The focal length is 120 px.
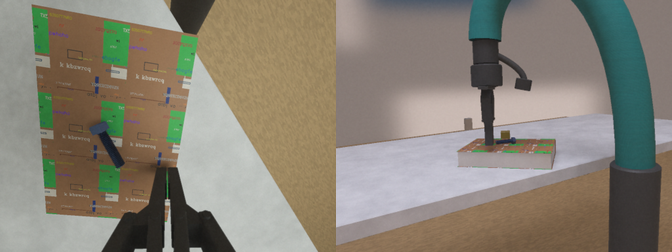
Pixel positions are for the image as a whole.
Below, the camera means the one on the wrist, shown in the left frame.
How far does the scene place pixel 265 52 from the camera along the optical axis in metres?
0.853

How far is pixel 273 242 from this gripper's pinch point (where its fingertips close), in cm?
26.4

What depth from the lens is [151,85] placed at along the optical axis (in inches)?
4.77

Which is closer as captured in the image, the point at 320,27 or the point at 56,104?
the point at 56,104

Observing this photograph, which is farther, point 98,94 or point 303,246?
point 303,246

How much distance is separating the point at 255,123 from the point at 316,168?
0.729 metres

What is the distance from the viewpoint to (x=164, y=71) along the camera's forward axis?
119 mm

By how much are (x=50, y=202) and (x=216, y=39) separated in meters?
1.053

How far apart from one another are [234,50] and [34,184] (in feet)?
3.608

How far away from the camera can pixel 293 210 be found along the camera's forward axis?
1.153 m

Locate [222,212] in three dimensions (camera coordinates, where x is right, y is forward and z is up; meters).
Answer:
(0.089, 0.202, -0.141)

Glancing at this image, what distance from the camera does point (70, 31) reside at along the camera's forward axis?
0.356ft

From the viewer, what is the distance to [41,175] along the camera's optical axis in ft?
0.569

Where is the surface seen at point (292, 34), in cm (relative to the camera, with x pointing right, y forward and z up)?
(84.2, 83.6, 61.9)

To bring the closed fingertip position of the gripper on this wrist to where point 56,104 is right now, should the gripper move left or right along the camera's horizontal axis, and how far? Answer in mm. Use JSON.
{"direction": "left", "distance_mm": 108}

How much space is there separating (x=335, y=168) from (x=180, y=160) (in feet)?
5.674

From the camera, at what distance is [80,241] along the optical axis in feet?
0.658

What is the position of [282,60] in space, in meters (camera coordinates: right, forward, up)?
(0.801, 0.868, 0.462)

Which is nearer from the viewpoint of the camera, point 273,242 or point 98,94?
point 98,94

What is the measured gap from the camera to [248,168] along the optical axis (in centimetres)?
18.7

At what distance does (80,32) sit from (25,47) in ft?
0.295

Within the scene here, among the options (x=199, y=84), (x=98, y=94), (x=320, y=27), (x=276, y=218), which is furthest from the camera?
(x=320, y=27)

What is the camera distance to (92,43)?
0.111 m

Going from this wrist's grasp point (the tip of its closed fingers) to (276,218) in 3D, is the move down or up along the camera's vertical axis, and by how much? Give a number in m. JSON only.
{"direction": "down", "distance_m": 0.107}

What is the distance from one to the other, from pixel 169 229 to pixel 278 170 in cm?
128.4

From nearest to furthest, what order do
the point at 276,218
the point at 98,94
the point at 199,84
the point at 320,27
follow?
the point at 98,94 < the point at 199,84 < the point at 276,218 < the point at 320,27

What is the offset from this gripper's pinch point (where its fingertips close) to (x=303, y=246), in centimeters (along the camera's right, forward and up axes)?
(24.8, 9.9, -17.0)
